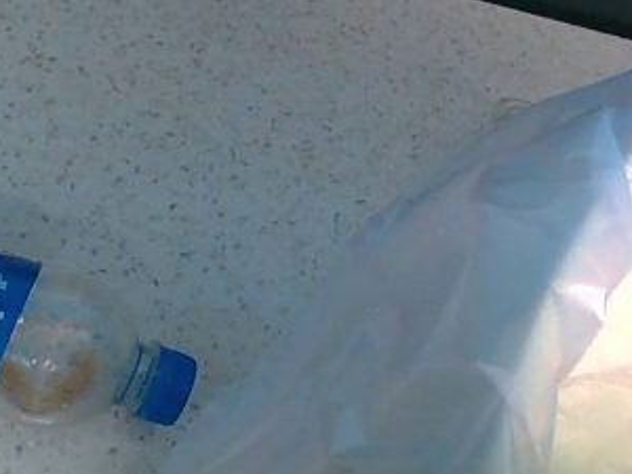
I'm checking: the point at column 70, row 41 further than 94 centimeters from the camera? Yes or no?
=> No.
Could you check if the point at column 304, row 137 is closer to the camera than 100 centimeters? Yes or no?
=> Yes.
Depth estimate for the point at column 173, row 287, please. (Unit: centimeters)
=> 39.0
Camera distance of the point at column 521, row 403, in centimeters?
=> 7.8
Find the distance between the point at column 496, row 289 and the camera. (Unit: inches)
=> 3.5
